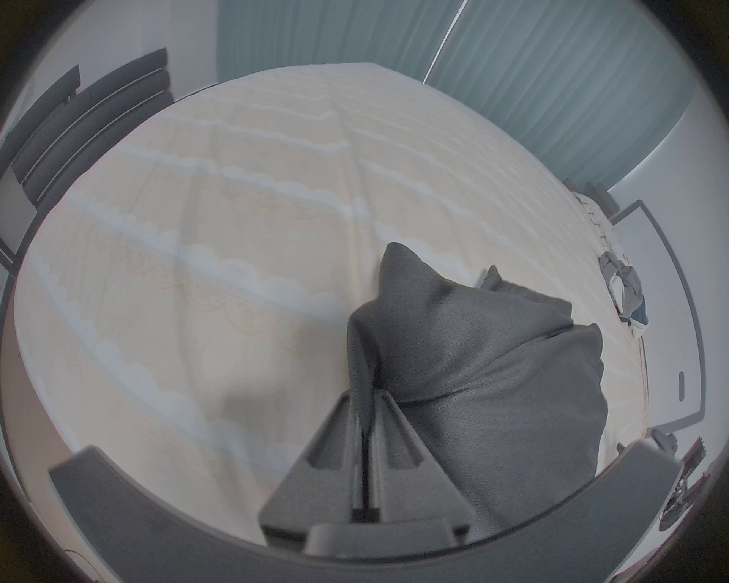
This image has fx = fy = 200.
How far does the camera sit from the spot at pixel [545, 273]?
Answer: Roughly 20.2 cm.
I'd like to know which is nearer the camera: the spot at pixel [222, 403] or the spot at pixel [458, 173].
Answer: The spot at pixel [222, 403].
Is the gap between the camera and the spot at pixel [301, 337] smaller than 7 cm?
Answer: No.
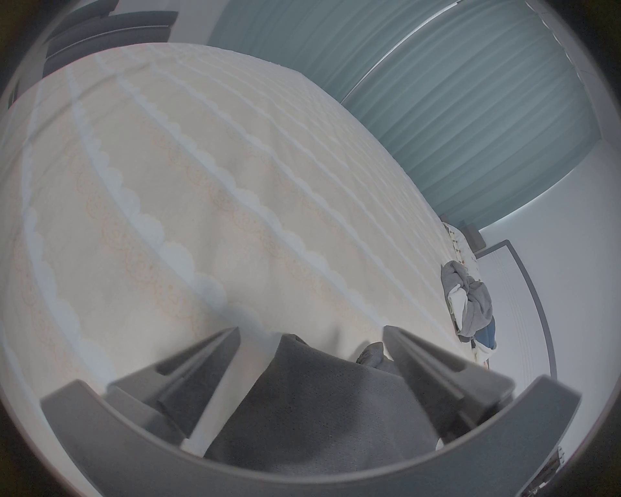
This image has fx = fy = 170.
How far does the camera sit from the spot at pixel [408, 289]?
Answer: Roughly 24.6 cm.
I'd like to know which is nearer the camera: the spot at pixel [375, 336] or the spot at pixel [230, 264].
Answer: The spot at pixel [230, 264].
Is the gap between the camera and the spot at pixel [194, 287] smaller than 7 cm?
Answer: No.
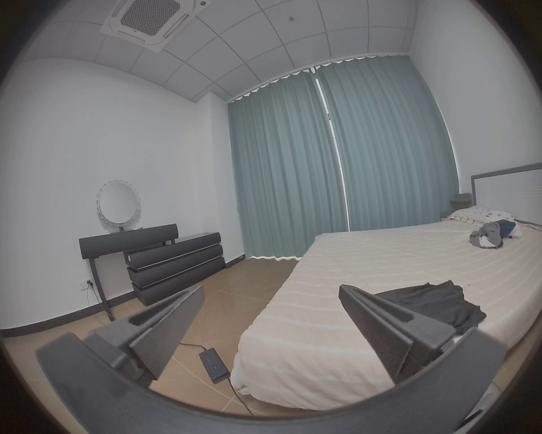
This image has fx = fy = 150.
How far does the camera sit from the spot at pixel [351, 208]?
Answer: Roughly 170.8 cm.
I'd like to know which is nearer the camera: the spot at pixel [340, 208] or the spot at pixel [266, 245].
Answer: The spot at pixel [340, 208].
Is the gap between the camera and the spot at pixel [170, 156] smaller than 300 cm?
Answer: Yes.
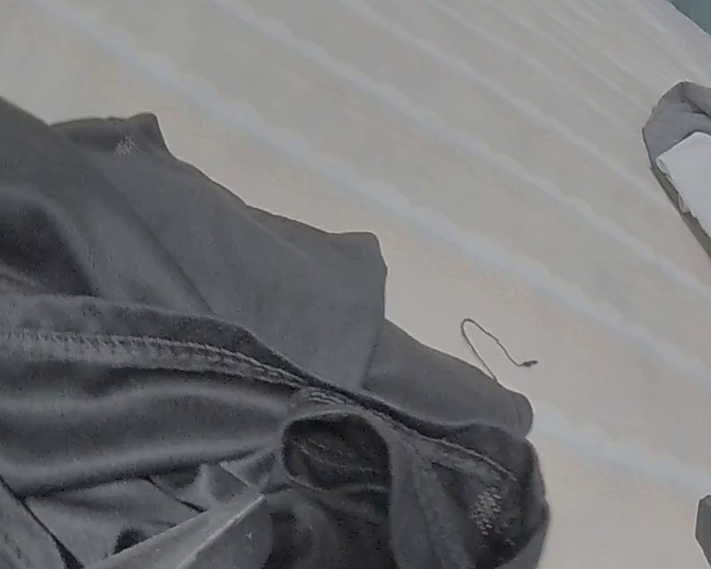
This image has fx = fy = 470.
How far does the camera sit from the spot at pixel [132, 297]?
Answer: Roughly 14.1 cm.
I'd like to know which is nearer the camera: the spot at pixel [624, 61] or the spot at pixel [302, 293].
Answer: The spot at pixel [302, 293].
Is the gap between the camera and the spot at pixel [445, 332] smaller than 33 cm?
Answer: Yes.
